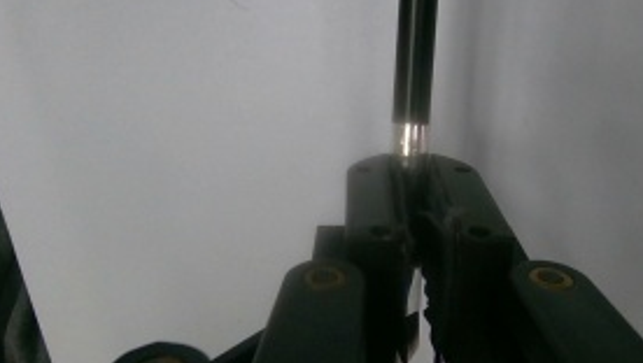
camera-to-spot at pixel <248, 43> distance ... 15 centimetres
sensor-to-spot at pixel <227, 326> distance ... 16 centimetres
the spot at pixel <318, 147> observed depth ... 15 centimetres
